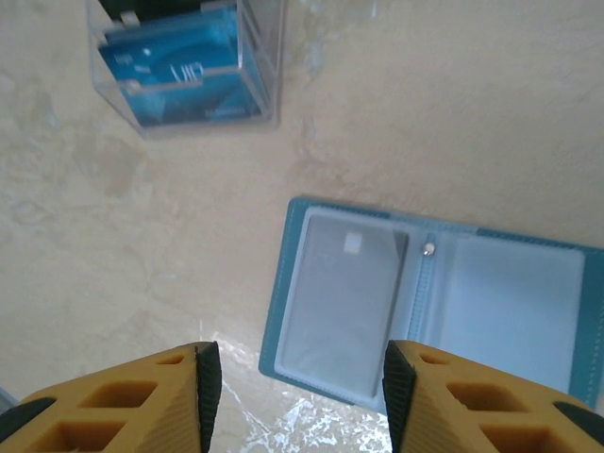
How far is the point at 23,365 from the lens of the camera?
0.288 meters

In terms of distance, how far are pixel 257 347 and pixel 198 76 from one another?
0.161m

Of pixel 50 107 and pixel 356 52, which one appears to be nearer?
pixel 356 52

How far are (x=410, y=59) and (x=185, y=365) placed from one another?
196mm

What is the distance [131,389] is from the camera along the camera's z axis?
7.2cm

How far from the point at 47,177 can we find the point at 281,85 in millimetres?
207

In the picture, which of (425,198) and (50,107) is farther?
(50,107)

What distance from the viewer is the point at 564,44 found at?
180 millimetres

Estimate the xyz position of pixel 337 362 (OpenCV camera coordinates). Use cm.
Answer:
(2.0, 7.4, 19.8)

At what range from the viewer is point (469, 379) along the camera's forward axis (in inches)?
2.77

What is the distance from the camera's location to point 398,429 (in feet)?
0.272

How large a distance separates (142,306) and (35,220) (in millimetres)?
129

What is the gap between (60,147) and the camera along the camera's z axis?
0.293m

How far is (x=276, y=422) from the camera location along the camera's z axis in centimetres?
21.4

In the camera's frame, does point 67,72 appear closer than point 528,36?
No

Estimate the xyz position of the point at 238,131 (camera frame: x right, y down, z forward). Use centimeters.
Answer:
(-3.9, -5.9, 23.8)

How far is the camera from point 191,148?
250 mm

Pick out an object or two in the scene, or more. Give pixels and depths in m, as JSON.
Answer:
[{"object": "steel-blue card holder", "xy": [444, 293], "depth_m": 0.184}, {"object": "pale grey card", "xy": [340, 302], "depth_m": 0.199}]
